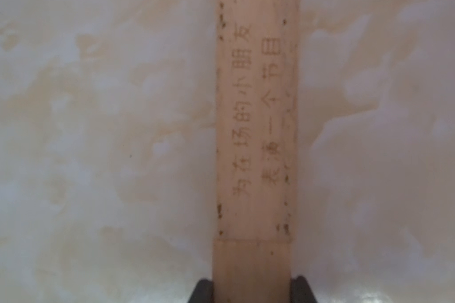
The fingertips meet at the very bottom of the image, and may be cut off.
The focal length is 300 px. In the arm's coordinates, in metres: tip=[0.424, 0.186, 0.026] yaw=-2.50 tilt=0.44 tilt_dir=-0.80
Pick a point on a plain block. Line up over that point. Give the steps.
Plain block: pixel (251, 258)
Where the gripper would land: (246, 296)
Error right in the picture ≈ 0.002 m
Error up in the picture ≈ 0.015 m
Picture right, in the arm's axes = (cos(yaw), sin(yaw)) = (cos(-2.50), sin(-2.50)) = (-0.801, -0.598)
Picture up, in the arm's axes = (-sin(yaw), cos(yaw)) = (0.598, -0.801)
Move = error right * picture right + error up * picture up = 0.002 * (-0.801, -0.598) + 0.015 * (0.598, -0.801) = (0.007, -0.013) m
Target = tip + move = (0.424, 0.186) + (0.007, -0.013) = (0.431, 0.173) m
Length of the move = sqrt(0.007^2 + (-0.013)^2) = 0.015 m
Lined up already (within 0.02 m)? 0.015 < 0.02, so yes
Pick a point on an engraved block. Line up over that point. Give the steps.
Engraved block: pixel (255, 99)
Where the gripper would land: (246, 296)
Error right in the picture ≈ 0.003 m
Error up in the picture ≈ 0.059 m
Picture right, in the arm's axes = (cos(yaw), sin(yaw)) = (cos(-2.50), sin(-2.50)) = (-0.801, -0.598)
Picture up, in the arm's axes = (-sin(yaw), cos(yaw)) = (0.598, -0.801)
Move = error right * picture right + error up * picture up = 0.003 * (-0.801, -0.598) + 0.059 * (0.598, -0.801) = (0.033, -0.049) m
Target = tip + move = (0.424, 0.186) + (0.033, -0.049) = (0.457, 0.137) m
Length of the move = sqrt(0.033^2 + (-0.049)^2) = 0.059 m
Lined up already (within 0.02 m)? 0.059 >= 0.02, so no
